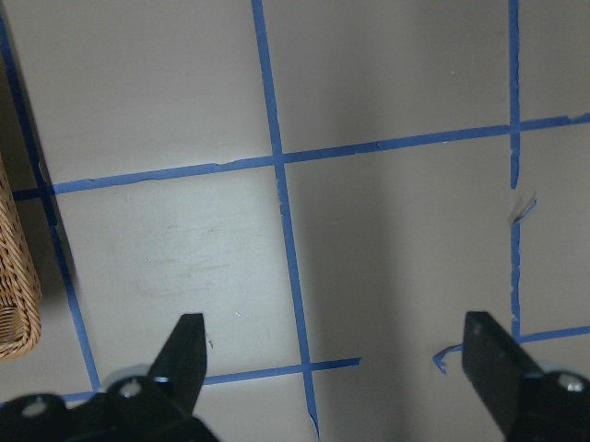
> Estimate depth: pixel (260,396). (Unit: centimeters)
49.3 cm.
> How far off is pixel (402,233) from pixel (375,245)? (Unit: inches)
1.2 in.
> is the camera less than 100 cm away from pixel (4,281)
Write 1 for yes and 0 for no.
1
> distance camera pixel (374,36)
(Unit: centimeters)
40.3 cm.
